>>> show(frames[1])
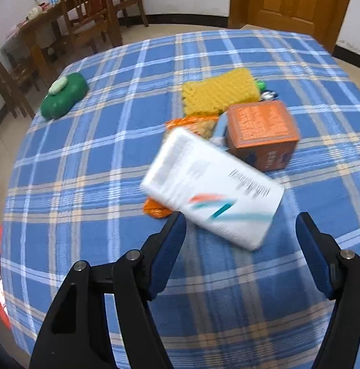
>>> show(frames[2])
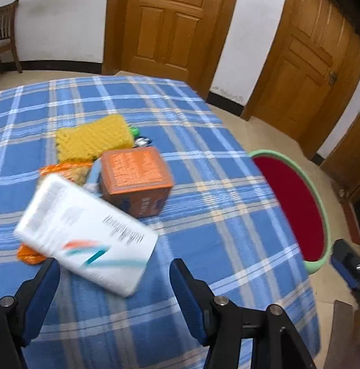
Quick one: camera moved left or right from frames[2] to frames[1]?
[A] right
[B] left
B
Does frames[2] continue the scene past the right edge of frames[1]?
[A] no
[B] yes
B
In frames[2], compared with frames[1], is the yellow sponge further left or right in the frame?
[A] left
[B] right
A
